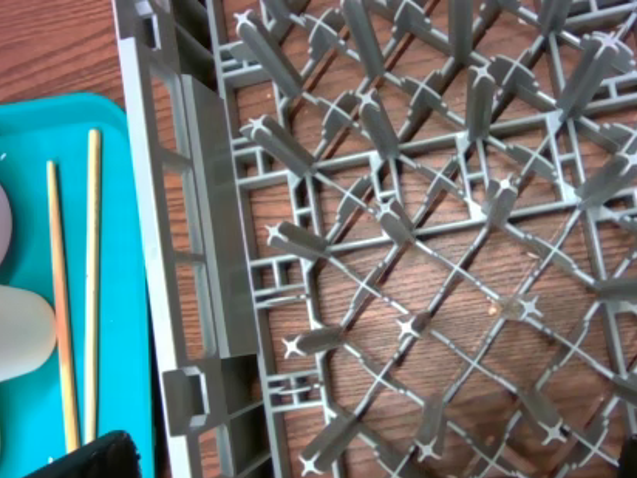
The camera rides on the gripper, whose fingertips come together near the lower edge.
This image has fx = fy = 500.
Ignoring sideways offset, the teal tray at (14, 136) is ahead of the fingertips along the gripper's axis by 30 centimetres.
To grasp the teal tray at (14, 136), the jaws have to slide left.
